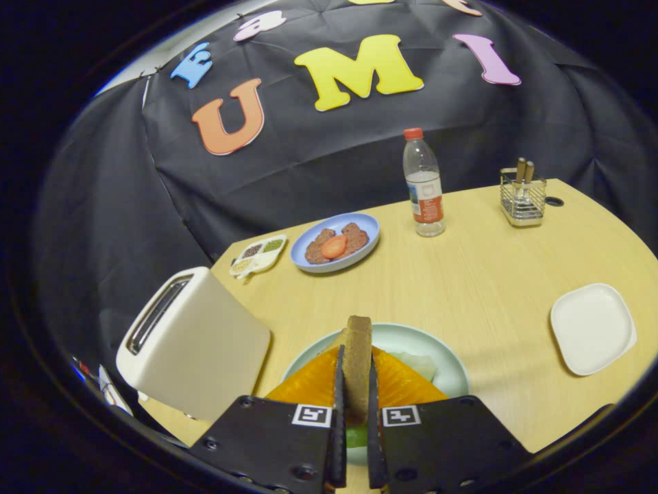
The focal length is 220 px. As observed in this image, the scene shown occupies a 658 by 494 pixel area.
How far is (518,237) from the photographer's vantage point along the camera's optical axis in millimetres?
302

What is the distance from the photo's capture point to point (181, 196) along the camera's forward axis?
0.796m

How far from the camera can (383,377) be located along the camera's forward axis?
3.65 inches

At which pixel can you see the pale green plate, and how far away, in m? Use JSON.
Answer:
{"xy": [443, 357], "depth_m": 0.183}

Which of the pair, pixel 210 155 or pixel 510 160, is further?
pixel 210 155

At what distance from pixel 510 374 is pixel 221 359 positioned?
0.331m

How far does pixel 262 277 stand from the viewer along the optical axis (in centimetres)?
51.4

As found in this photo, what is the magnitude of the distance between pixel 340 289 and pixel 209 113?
90.9 cm

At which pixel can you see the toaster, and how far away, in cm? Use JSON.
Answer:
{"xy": [196, 343], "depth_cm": 19.0}

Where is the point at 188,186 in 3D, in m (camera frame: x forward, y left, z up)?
(0.775, 0.617, 0.296)

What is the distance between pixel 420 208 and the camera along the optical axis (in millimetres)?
384

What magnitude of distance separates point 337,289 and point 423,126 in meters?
0.612

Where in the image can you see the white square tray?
[593, 329]

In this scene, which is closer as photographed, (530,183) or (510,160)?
(530,183)

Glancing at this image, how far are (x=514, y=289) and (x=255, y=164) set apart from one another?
0.841m

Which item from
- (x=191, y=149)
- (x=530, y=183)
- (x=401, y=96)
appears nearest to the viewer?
(x=530, y=183)

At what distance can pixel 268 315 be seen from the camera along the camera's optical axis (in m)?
0.378

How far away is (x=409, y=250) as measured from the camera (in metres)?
0.406

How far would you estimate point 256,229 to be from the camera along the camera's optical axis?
86.5 centimetres

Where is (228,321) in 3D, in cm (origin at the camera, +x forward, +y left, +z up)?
(24.6, 13.2, -10.6)

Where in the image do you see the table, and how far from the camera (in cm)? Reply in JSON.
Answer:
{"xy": [497, 274], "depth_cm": 25.9}
